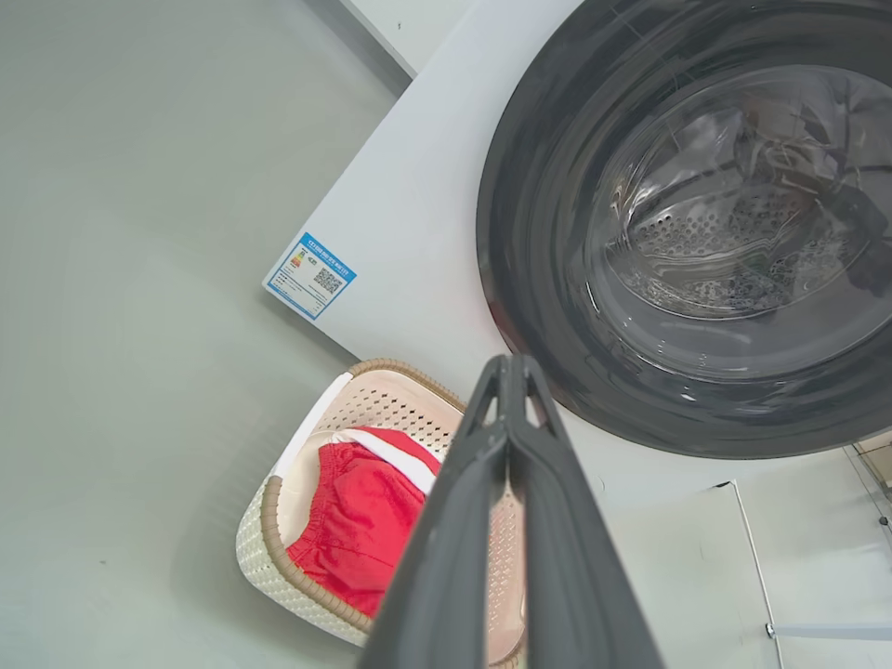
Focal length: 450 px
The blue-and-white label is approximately 6.9 cm in width.
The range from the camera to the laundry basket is 48.1 cm.
